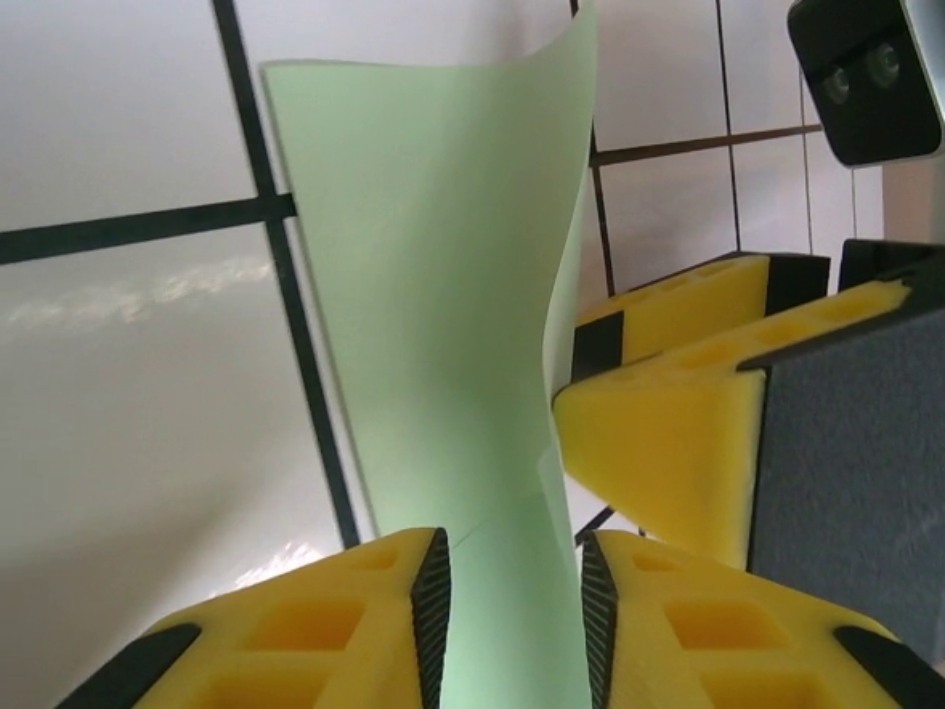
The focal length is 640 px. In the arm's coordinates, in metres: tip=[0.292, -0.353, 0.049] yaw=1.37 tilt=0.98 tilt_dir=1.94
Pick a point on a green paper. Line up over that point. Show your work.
Green paper: at (437, 175)
Going straight down, the gripper lands at: (353, 511)
Offset right in the image: about 0.020 m
Offset up in the image: about 0.065 m
Image right, in the arm's axes = (cos(yaw), sin(yaw)) = (cos(1.37), sin(1.37)) = (0.199, 0.980)
Image up, in the arm's axes = (-sin(yaw), cos(yaw)) = (-0.980, 0.199)
Move = offset right * image right + offset up * image up = 0.020 * (0.199, 0.980) + 0.065 * (-0.980, 0.199) = (-0.060, 0.033) m
Target = tip + move = (0.292, -0.353) + (-0.060, 0.033) = (0.232, -0.320) m
Distance to move = sqrt((-0.060)^2 + 0.033^2) = 0.068 m
Lined up before moving (within 0.02 m)? 0.068 >= 0.02, so no
